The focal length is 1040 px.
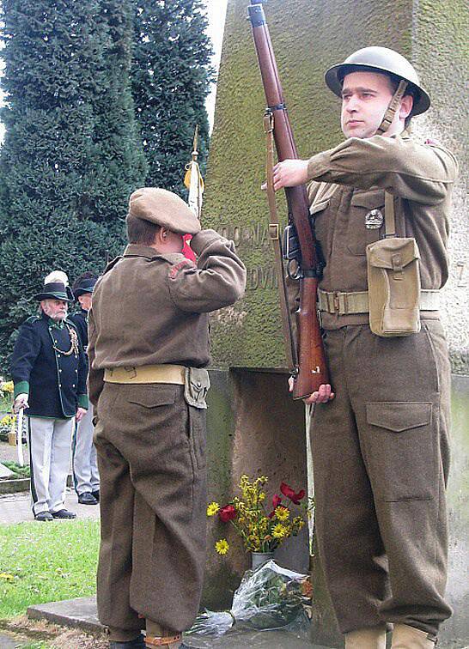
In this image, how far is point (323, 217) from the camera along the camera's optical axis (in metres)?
3.65

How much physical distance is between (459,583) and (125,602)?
1.30 meters

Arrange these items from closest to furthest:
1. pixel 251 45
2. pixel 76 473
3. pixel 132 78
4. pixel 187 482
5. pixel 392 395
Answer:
1. pixel 392 395
2. pixel 187 482
3. pixel 251 45
4. pixel 76 473
5. pixel 132 78

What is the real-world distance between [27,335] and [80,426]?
1.45m

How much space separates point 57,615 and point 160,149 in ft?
53.7

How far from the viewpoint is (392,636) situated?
3365 millimetres

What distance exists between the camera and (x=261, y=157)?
475 centimetres

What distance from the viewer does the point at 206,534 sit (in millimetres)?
4406

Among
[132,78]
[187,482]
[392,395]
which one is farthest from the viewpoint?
[132,78]

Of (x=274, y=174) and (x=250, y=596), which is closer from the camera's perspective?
(x=274, y=174)

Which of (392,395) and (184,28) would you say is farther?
(184,28)

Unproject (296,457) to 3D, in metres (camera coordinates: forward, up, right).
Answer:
(5.16, -0.66, 0.31)

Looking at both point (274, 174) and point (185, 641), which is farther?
point (185, 641)

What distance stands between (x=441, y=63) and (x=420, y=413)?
155cm

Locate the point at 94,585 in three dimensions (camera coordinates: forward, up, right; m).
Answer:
(5.86, -1.47, -0.79)

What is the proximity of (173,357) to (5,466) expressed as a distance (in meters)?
8.63

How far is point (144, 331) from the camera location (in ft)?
13.2

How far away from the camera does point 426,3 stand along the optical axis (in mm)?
4098

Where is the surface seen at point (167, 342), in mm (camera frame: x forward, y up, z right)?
(4035, -72, -258)

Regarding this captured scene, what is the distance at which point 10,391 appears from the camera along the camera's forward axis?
53.9 feet

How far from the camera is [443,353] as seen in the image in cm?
345

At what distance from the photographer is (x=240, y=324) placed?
4.75m

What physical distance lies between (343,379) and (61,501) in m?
6.20
